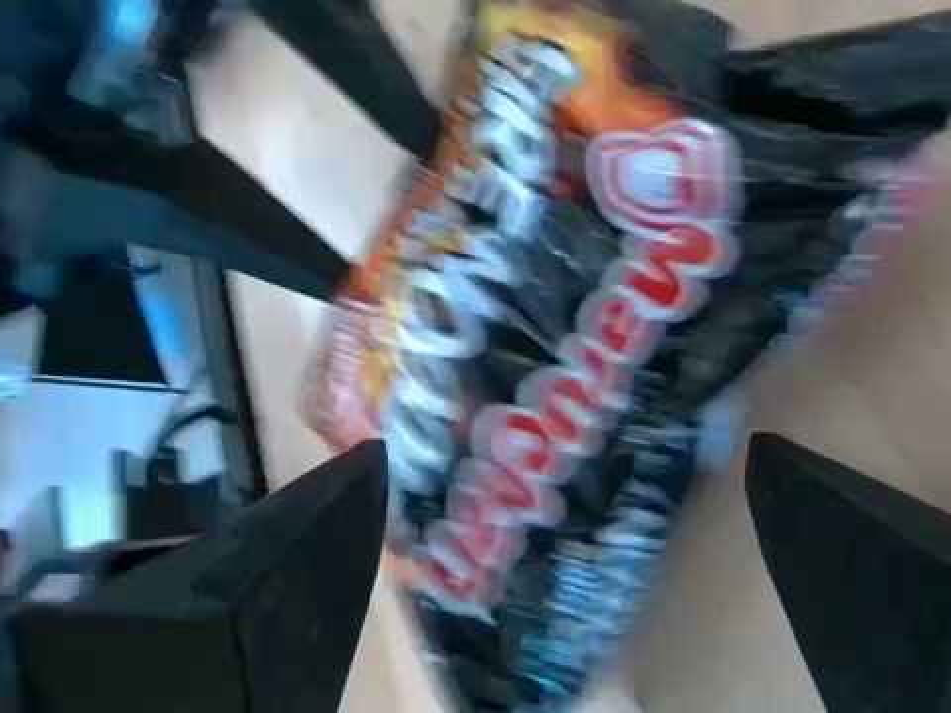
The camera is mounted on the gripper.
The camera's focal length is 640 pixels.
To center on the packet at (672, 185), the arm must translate right.
